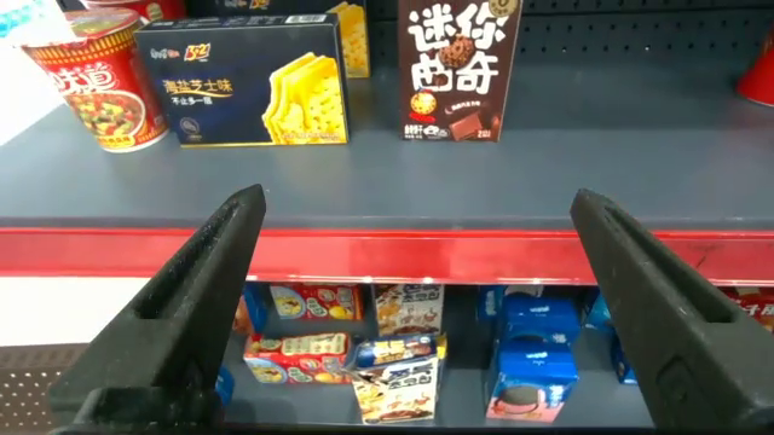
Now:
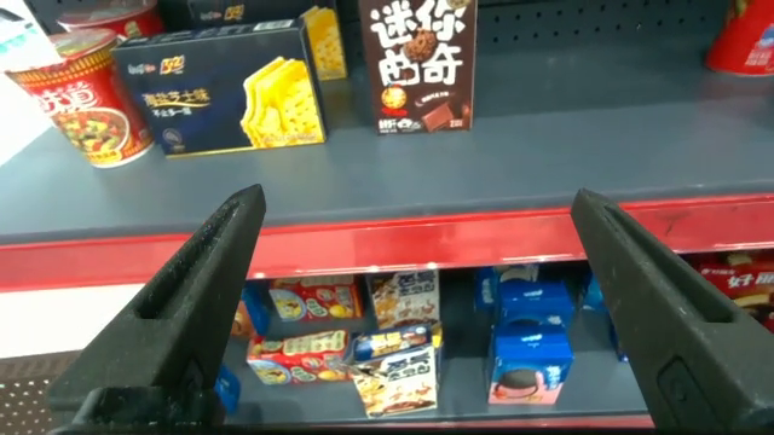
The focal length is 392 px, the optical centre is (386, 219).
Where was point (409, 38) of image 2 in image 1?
[446, 43]
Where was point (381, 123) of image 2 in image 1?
[407, 128]
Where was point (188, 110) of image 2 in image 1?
[208, 100]
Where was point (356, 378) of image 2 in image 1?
[355, 384]
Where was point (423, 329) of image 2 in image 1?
[428, 339]
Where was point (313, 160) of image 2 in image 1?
[334, 161]
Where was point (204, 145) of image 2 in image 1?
[222, 137]
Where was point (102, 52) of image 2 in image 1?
[124, 33]
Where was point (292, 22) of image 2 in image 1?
[325, 17]
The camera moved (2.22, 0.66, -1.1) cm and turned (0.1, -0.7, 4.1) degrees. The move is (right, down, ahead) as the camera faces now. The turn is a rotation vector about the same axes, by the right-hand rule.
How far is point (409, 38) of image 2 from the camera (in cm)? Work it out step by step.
In image 1: (446, 43)
Lens distortion: small
Without the rotation = (446, 43) rotated by (-0.1, 0.7, -4.1) degrees = (438, 40)
Disparity in x = 438 - 409 = 29 px
Pixels from centre = 438 - 386 = 52 px
Depth = (focal length * move right - pixels from centre * move ahead) / disparity = (392 * 2.22 - 52 * (-1.1)) / 29 = (870.24 - (-57.2)) / 29 = 927.44 / 29 = 32.0 cm
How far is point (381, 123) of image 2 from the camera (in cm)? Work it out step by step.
In image 1: (407, 128)
Lens distortion: small
Without the rotation = (407, 128) rotated by (-0.1, 0.7, -4.1) degrees = (405, 127)
Disparity in x = 405 - 381 = 24 px
Pixels from centre = 405 - 386 = 19 px
Depth = (focal length * move right - pixels from centre * move ahead) / disparity = (392 * 2.22 - 19 * (-1.1)) / 24 = (870.24 - (-20.9)) / 24 = 891.14 / 24 = 37.1 cm
